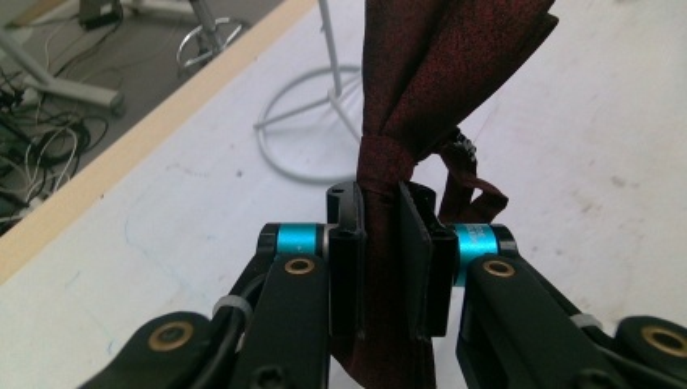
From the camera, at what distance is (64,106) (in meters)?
1.40

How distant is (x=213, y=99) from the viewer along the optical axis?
34.8 cm

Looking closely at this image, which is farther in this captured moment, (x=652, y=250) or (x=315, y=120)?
(x=315, y=120)

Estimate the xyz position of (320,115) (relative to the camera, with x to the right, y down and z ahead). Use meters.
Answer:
(-0.021, -0.071, 0.317)

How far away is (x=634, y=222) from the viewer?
22.9 cm

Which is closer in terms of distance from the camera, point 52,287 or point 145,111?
point 52,287

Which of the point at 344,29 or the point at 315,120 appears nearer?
the point at 315,120

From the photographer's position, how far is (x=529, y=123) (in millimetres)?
282

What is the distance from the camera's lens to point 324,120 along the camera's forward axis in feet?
1.03

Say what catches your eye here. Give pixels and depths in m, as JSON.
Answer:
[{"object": "fabric", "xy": [405, 122], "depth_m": 0.093}]

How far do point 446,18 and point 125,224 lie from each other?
0.29 meters

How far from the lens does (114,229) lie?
0.28 m

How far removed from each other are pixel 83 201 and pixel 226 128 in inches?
5.86

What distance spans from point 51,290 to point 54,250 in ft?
0.12

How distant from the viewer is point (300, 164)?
0.29 metres

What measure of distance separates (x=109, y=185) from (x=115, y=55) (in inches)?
62.90

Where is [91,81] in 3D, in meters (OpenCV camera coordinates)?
(-1.078, -0.482, 1.491)

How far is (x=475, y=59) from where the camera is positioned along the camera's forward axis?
81 mm
